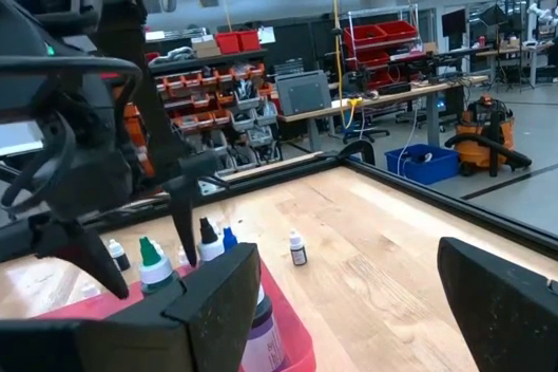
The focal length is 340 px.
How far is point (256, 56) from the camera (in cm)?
211.8
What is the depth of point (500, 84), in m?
4.817
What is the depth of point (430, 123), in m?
2.963
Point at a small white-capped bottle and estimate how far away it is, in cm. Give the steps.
Position in the image: (299, 254)
Opposite edges: (293, 229), (300, 264)
Size in the image = sqrt((300 - 293)^2 + (264 - 229)^2) = 36 px
Actual size ≈ 4.7 cm
Depth = focal length * actual size / size in the image = 340 * 4.7 / 36 = 44.4 cm
